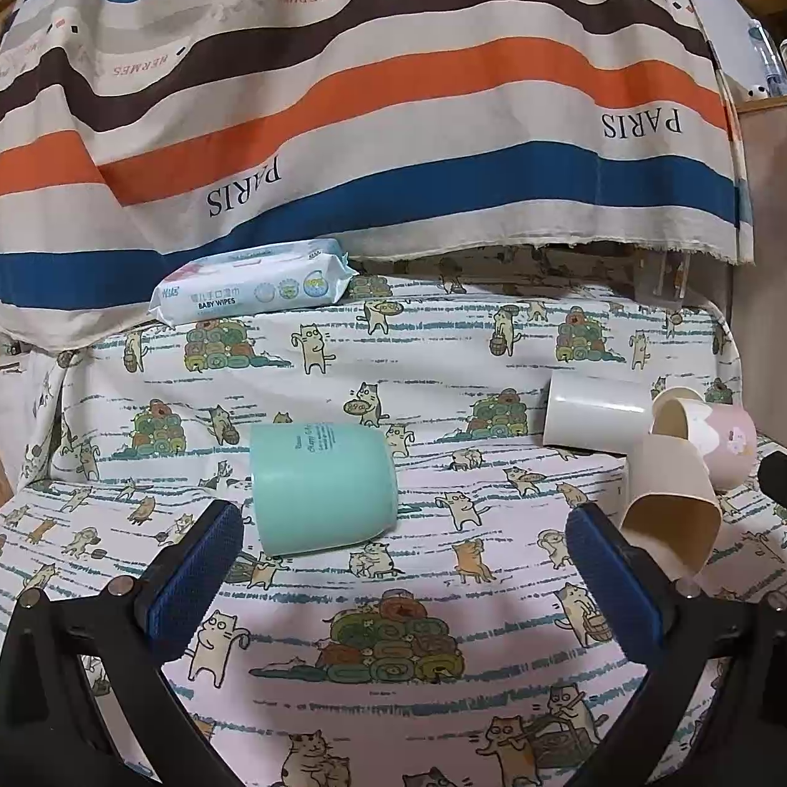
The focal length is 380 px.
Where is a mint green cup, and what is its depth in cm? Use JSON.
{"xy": [322, 481], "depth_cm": 21.8}
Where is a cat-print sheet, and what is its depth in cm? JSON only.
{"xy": [446, 650], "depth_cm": 17.0}
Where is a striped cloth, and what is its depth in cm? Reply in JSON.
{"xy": [159, 123], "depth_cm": 28.3}
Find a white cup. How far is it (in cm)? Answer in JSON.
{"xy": [589, 413], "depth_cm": 34.7}
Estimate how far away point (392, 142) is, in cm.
35.6
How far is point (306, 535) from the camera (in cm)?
22.1
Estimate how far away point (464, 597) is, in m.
0.21
